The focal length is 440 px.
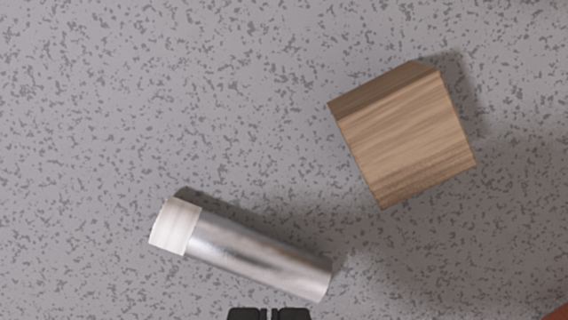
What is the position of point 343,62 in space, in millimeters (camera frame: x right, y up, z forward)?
(21, 33, 152)

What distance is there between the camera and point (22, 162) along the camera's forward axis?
161mm

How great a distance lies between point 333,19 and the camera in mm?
147

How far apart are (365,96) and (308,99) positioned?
0.084 ft

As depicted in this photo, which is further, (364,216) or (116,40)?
(364,216)

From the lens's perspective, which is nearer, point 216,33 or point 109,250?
point 216,33

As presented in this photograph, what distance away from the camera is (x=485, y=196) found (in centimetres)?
16.7

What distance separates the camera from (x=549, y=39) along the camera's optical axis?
150mm

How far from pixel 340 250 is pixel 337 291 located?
0.02 meters

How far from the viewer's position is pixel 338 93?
15.5 centimetres

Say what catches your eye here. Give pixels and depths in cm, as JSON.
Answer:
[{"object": "battery", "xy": [241, 251], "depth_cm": 15.3}, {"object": "block", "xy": [403, 132], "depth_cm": 12.7}]

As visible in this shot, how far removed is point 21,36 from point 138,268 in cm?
9.3

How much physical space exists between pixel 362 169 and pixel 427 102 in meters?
0.03

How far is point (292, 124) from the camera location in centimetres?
15.8

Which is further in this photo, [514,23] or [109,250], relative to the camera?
[109,250]

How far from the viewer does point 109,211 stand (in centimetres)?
16.7

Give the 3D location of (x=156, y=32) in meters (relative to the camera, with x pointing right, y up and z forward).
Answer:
(-0.043, 0.043, 0.148)

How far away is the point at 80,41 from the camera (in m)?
0.15
